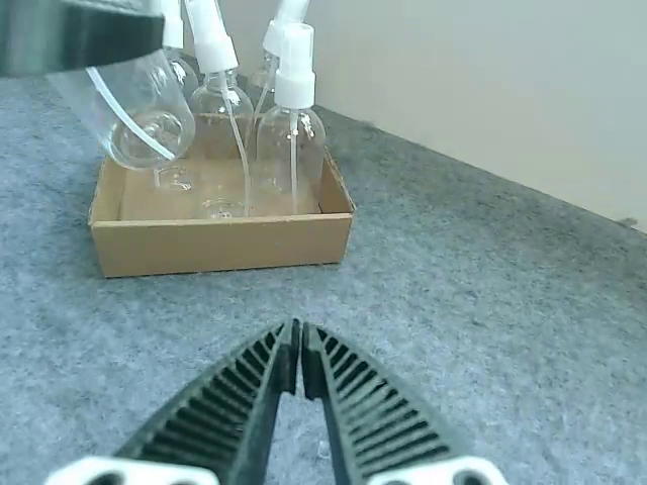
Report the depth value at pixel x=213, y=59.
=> 26.6cm
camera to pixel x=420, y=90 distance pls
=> 46.1cm
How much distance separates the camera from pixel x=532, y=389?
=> 25.6cm
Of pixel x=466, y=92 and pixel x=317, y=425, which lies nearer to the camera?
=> pixel x=317, y=425
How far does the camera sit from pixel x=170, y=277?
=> 28.6cm
